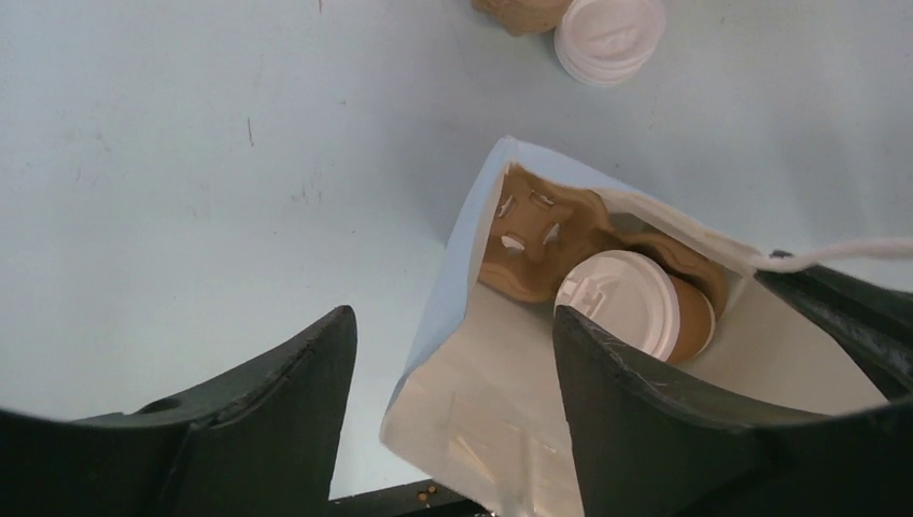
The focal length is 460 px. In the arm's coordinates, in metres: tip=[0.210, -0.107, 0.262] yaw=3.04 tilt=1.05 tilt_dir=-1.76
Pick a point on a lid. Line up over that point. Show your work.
Lid: pixel (616, 288)
Where the gripper would land: (411, 327)
Gap right in the picture: about 0.140 m
Gap up in the picture: about 0.026 m
Picture right, in the arm's axes = (cos(yaw), sin(yaw)) = (cos(3.04), sin(3.04)) = (-0.995, 0.101)
Picture up, in the arm's axes = (-sin(yaw), cos(yaw)) = (-0.101, -0.995)
Move = gap right * picture right + gap up * picture up = 0.140 * (-0.995, 0.101) + 0.026 * (-0.101, -0.995) = (-0.142, -0.012) m
Goal = tip + move = (0.210, -0.107) + (-0.142, -0.012) = (0.068, -0.119) m
Length of the move = sqrt((-0.142)^2 + (-0.012)^2) = 0.143 m
Lined up already (within 0.02 m)? 0.143 >= 0.02, so no
